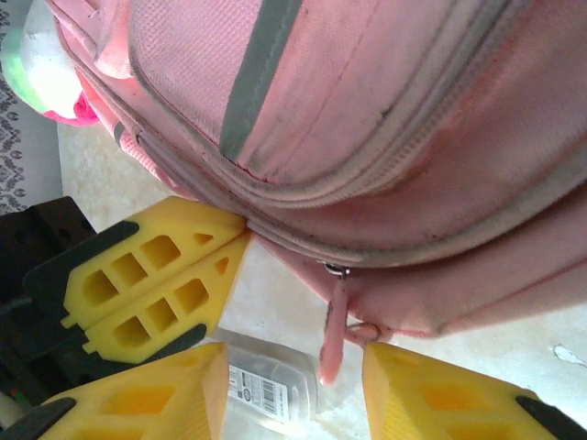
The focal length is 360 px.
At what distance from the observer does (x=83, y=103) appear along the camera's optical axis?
34.5 centimetres

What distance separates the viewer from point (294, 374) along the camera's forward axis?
0.746 feet

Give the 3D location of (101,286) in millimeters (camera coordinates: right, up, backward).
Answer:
(-66, -21, -123)

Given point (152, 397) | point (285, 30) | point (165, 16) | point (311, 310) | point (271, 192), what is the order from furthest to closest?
point (311, 310), point (165, 16), point (271, 192), point (285, 30), point (152, 397)

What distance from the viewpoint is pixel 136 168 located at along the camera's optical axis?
37.2 centimetres

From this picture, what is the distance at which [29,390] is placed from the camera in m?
0.120

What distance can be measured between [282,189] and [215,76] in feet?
0.172

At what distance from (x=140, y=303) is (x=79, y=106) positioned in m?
0.304

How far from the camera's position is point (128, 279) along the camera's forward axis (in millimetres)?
122

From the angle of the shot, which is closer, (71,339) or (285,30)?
(285,30)

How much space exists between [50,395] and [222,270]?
0.070m

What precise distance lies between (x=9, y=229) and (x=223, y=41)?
109mm

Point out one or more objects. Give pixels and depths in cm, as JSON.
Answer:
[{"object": "student bag", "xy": [367, 110], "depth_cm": 8.7}, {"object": "barcode-labelled bottle", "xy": [271, 385], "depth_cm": 23.1}]

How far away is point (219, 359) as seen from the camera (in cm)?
8.3

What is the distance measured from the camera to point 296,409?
8.81 inches

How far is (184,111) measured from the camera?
14.3cm

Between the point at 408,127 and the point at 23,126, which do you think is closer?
the point at 408,127

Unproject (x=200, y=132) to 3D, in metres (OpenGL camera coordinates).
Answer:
(-0.036, 0.036, -0.140)
